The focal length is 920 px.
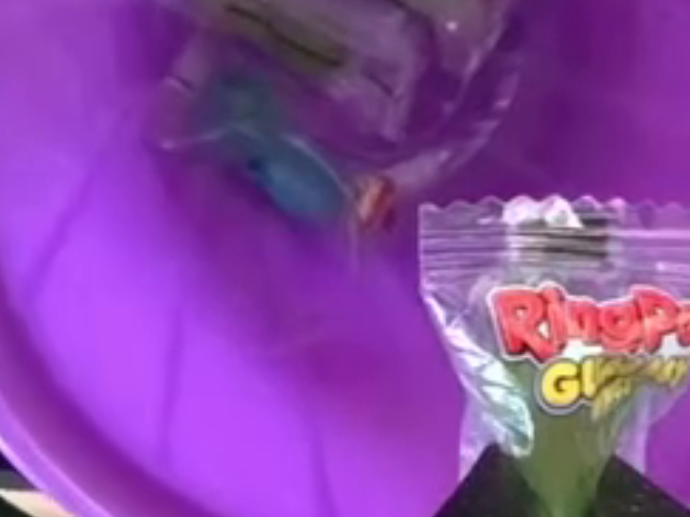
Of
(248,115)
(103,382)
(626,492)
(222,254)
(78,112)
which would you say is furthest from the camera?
(248,115)

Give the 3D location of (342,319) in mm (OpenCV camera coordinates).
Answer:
(0, 14, 212)

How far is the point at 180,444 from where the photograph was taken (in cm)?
14.9

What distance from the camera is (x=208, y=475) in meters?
0.149

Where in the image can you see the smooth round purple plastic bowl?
(9,319)

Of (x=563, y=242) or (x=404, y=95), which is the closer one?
(x=563, y=242)

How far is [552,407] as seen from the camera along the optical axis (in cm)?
9.4

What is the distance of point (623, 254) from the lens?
0.094 meters

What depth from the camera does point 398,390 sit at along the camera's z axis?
19.8 centimetres

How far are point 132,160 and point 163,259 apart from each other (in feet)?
0.087

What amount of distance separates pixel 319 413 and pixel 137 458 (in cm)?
4.8

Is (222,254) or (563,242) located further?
(222,254)

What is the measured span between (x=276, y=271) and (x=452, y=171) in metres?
0.062

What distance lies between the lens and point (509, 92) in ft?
0.802

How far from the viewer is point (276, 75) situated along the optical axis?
23.1 cm

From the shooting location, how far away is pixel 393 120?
0.237 meters

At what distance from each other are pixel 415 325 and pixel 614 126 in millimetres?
69

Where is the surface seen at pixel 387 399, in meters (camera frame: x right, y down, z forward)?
(0.009, 0.030, 0.194)
